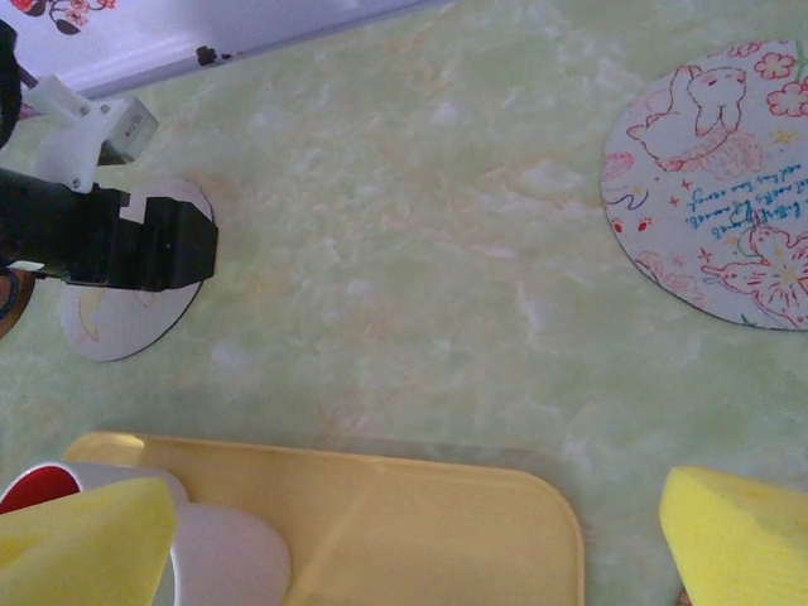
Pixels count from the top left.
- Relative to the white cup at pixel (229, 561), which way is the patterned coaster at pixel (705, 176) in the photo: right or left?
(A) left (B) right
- (B) right
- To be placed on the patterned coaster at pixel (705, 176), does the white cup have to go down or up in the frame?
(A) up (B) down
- (A) up
